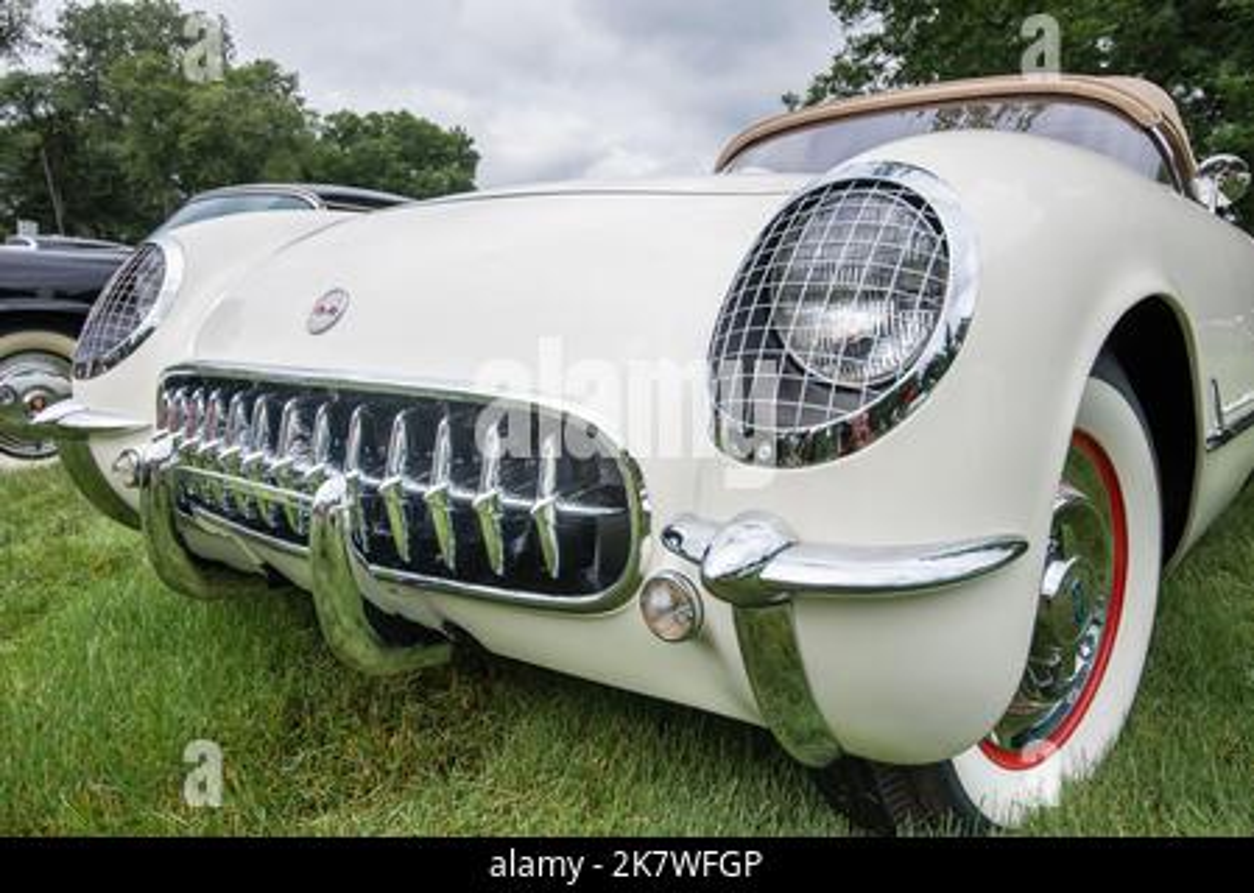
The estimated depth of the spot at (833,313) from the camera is 6 feet.
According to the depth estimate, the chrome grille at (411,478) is 7 feet from the camera.
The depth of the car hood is 7 feet.
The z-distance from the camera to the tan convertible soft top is 10 feet.
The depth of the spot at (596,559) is 6 feet.
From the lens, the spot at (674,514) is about 6 feet away.
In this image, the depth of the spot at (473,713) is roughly 8 feet.
